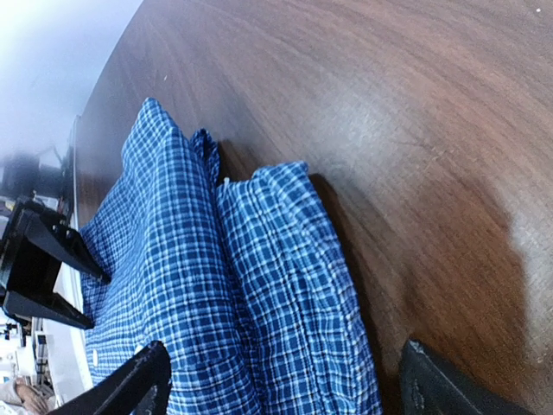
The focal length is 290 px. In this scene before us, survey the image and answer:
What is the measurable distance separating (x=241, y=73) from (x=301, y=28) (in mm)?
50

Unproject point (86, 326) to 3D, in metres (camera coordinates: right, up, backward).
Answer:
(-0.152, -0.095, -0.182)

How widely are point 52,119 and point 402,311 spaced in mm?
787

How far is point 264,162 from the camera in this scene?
0.153 metres

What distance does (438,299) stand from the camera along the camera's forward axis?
91 millimetres

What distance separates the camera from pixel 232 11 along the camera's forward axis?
0.207 m

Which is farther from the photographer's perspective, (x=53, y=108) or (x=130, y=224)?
(x=53, y=108)

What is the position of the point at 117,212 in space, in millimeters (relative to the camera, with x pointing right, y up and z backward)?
(-119, -5, -192)

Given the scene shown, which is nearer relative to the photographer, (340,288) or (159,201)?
(340,288)

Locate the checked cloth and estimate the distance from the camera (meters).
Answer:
(276, 285), 0.121 meters

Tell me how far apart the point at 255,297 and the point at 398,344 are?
0.064m

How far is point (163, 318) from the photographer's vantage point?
0.354 feet

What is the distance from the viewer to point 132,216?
181mm

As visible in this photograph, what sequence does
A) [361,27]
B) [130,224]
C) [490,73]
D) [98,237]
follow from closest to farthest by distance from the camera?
[490,73], [361,27], [130,224], [98,237]

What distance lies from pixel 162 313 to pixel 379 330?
0.087 meters

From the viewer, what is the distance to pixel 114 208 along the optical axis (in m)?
0.194

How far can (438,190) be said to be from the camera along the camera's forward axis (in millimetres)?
98

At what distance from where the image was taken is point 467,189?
0.091 metres
